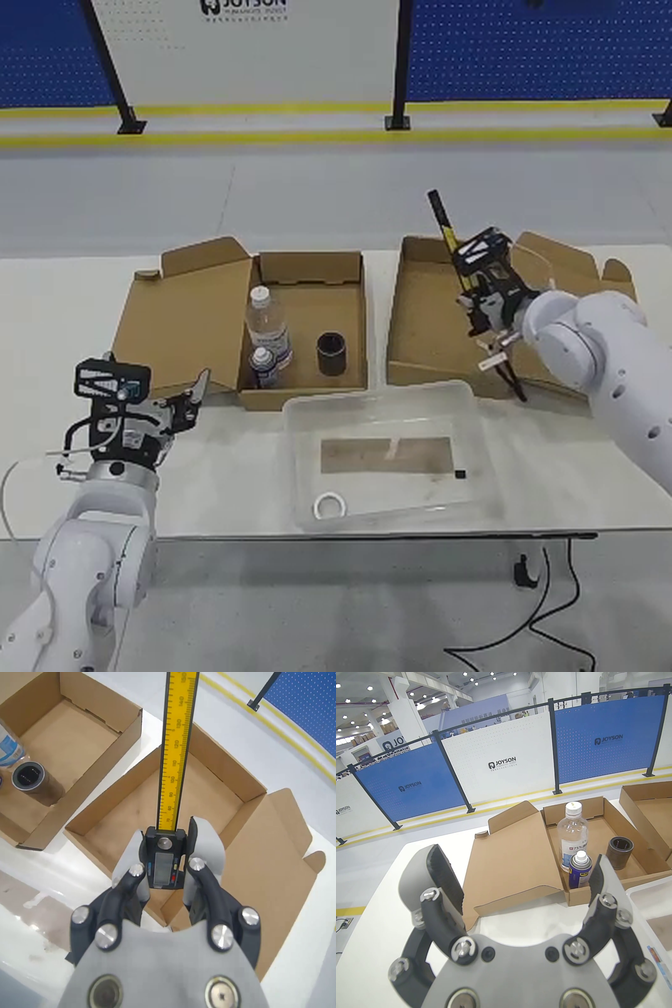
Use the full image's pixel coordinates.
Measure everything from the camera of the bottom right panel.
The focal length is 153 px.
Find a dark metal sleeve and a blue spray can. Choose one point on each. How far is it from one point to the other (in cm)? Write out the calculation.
Dark metal sleeve: pixel (620, 851), depth ≈ 33.2 cm
Blue spray can: pixel (579, 870), depth ≈ 29.7 cm
Gap in the image plane ≈ 11.2 cm
Depth gap = 33.2 - 29.7 = 3.5 cm
Distance = sqrt(gap in the image plane^2 + depth gap^2) = sqrt(11.2^2 + 3.5^2) = 11.7 cm
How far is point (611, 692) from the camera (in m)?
1.673
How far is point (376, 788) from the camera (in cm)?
222.2
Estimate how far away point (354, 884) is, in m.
1.683
